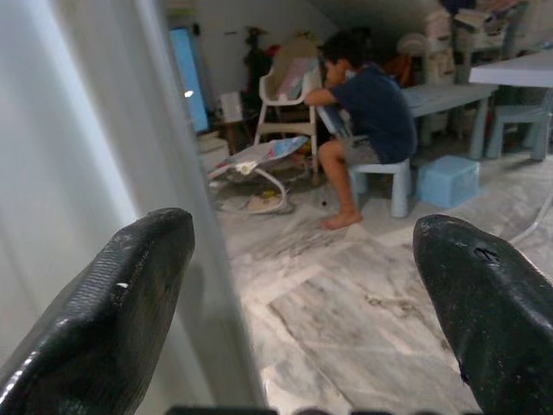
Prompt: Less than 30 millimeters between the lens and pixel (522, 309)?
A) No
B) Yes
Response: A) No

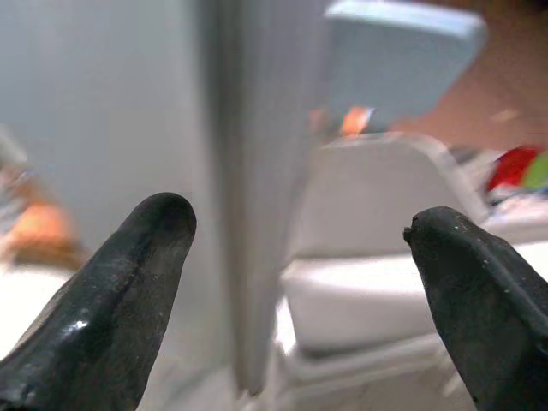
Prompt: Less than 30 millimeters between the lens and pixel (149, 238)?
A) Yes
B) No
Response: B) No

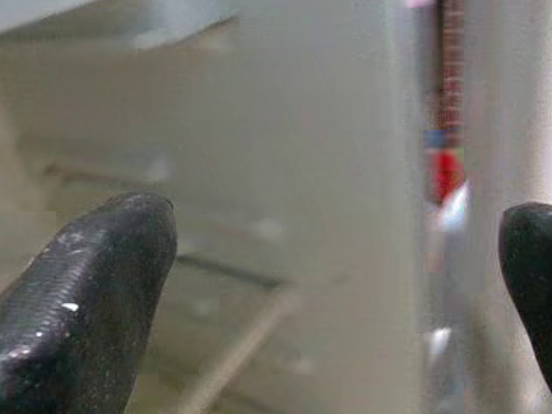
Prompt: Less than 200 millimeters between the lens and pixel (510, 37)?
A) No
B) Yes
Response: B) Yes

